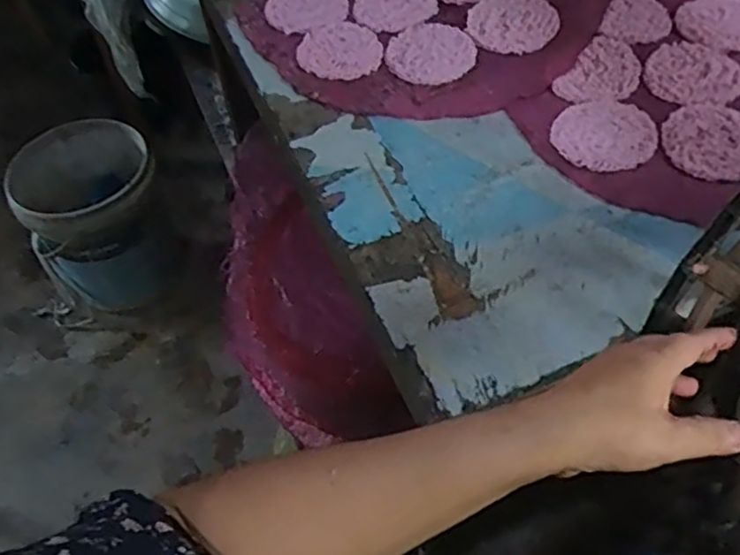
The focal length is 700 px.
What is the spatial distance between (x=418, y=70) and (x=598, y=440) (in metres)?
0.391

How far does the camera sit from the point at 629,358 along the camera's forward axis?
366 millimetres

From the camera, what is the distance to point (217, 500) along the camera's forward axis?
34.8cm

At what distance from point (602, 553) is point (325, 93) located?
0.441 meters

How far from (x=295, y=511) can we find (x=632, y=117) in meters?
0.415

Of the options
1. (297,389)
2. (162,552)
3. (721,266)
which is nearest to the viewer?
(162,552)

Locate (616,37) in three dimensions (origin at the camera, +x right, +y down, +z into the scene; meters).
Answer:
(0.217, -0.211, 0.618)

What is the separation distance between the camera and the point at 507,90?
599 mm

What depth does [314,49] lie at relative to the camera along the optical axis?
25.11 inches

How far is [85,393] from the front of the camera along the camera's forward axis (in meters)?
1.544

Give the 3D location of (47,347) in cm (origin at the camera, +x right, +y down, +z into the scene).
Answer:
(-75.0, 16.3, 163.5)

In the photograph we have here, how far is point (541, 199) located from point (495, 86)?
5.31 inches

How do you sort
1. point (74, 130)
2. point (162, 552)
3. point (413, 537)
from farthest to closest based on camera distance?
point (74, 130) > point (413, 537) > point (162, 552)

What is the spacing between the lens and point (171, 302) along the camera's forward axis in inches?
65.28

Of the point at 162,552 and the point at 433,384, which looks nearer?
the point at 162,552

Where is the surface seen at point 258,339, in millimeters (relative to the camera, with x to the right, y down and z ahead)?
(-116, 65, 733)

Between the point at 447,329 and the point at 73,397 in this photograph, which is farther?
the point at 73,397

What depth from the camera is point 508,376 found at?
0.430m

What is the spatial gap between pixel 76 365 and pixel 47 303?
0.592 ft

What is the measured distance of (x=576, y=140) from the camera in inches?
21.65

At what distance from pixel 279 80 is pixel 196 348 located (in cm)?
103.7

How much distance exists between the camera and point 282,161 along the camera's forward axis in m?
0.822

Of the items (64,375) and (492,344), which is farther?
(64,375)
